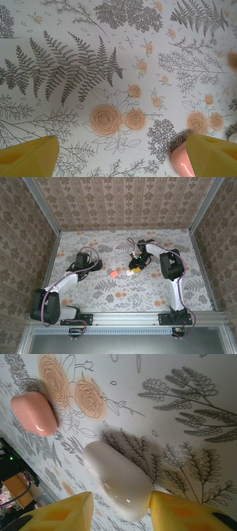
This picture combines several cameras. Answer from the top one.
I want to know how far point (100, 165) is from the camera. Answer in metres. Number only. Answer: 0.170
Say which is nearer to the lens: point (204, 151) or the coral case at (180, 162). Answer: point (204, 151)
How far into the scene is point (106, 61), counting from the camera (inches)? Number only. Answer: 8.1
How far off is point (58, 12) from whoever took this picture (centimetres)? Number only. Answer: 20.1
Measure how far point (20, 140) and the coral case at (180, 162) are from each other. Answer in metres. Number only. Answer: 0.189
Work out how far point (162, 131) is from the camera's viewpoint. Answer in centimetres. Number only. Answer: 20.5
